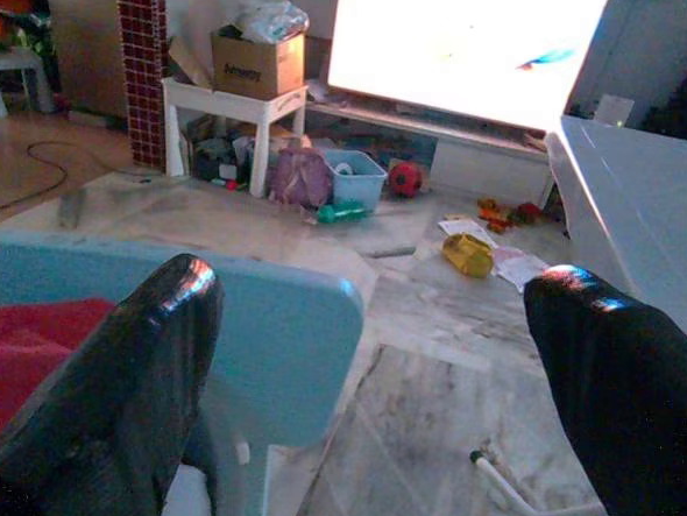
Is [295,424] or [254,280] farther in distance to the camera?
[295,424]

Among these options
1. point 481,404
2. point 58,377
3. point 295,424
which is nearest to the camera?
point 58,377

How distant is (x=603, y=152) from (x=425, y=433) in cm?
72.3

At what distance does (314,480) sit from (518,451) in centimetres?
46.3

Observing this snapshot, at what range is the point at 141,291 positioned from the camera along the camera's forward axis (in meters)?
0.08

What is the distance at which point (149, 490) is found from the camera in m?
0.07

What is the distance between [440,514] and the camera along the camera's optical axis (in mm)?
906

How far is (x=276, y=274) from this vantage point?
1.324 feet

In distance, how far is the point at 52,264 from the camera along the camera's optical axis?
1.306 feet

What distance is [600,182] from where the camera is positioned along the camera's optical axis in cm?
45.8

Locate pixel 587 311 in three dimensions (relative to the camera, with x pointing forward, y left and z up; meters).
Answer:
(0.080, -0.042, -0.009)

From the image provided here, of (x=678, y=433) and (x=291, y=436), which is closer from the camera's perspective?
(x=678, y=433)

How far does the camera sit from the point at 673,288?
0.28m

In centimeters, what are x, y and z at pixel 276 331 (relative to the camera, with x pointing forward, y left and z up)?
(41.5, 5.9, -6.5)

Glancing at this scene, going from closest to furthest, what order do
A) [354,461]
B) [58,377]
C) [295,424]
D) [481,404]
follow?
[58,377] → [295,424] → [354,461] → [481,404]

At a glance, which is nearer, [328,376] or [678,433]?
[678,433]

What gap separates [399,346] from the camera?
1279 millimetres

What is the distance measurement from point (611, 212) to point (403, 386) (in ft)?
2.80

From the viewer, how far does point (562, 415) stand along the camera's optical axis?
0.09 m

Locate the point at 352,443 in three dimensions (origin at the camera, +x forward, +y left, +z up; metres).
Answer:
(1.006, -0.019, -0.398)

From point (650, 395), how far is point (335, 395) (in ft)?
1.28

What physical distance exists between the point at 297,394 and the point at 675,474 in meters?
0.40

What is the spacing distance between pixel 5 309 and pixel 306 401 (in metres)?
0.26
